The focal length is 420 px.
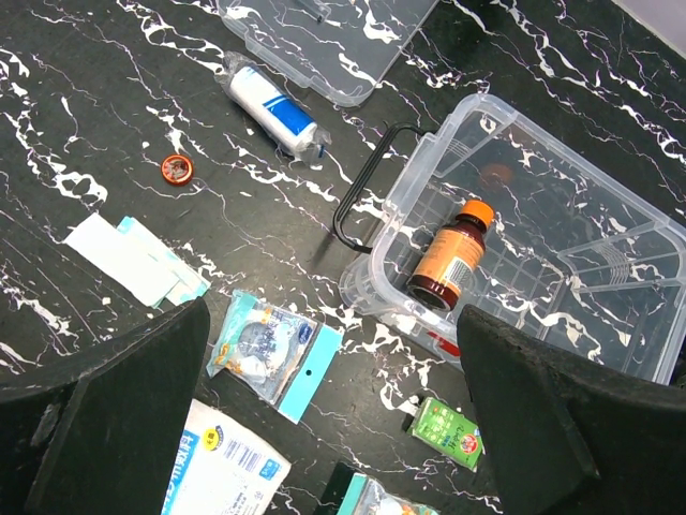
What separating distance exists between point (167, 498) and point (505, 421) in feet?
0.948

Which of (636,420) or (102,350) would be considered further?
(102,350)

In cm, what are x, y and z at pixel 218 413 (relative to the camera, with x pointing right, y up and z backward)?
(-9.0, -11.7, -32.1)

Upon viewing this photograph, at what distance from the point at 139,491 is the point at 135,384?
27mm

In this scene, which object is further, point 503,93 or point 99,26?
point 503,93

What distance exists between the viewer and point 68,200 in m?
0.342

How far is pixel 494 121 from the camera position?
302 mm

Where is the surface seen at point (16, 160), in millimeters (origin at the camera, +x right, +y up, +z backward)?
(-260, 82, -339)

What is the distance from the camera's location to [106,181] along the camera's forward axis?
350 millimetres

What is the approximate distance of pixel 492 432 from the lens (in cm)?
11.5

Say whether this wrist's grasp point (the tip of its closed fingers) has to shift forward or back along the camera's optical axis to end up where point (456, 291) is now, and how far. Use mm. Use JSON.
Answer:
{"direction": "forward", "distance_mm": 197}

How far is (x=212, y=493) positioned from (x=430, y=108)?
1.283 feet

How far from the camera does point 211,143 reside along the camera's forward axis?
0.373 metres

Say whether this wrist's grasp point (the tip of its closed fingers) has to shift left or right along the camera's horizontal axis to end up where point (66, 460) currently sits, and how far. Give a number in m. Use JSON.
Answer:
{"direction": "left", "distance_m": 0.045}

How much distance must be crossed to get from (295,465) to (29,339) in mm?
229

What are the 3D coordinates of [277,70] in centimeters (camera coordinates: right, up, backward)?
(-5.5, 18.0, -39.7)

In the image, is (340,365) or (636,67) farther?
(636,67)

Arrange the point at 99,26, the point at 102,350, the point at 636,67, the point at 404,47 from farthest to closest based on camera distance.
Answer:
the point at 636,67 > the point at 404,47 > the point at 99,26 > the point at 102,350

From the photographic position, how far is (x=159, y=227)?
352 millimetres

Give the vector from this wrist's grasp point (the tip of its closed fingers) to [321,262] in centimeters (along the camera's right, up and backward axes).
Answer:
(-1.1, 1.7, -22.4)

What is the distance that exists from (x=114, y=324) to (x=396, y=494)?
0.886 feet

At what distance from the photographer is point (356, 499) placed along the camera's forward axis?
12.96 inches

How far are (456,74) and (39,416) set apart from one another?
1.516ft

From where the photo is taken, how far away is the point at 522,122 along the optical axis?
29.2 centimetres

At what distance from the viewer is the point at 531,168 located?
326 millimetres

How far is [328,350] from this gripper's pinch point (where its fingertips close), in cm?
19.9

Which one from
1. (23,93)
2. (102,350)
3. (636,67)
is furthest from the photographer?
(636,67)
